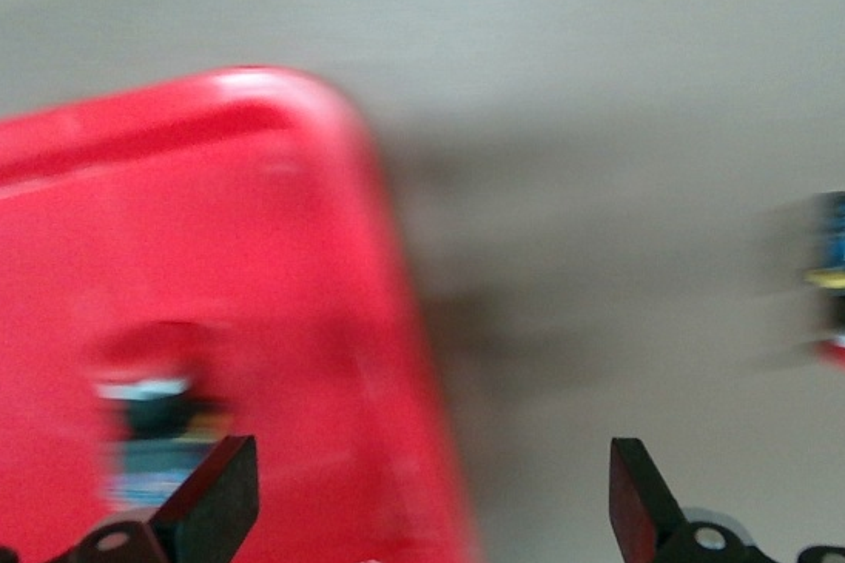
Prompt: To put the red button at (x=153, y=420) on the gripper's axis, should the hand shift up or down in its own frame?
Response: Down

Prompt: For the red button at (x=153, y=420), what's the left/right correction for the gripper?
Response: Left 4.7in

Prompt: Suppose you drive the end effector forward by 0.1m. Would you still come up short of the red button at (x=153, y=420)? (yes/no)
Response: No

